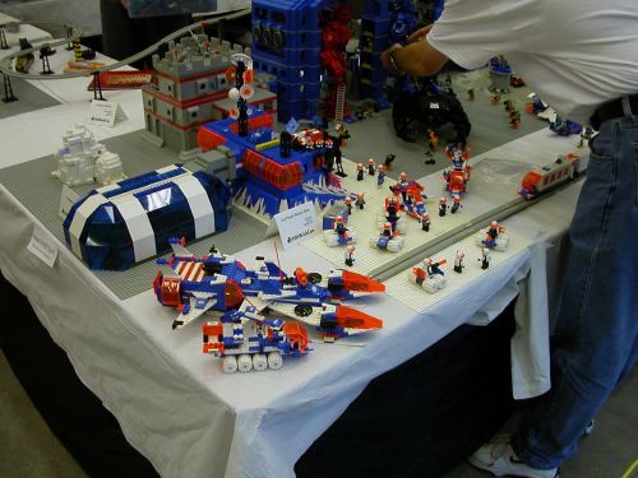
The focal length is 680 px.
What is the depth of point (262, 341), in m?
1.079
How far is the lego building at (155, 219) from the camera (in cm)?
147.5
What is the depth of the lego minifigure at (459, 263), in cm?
137.4
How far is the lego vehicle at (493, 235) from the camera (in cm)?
143.0
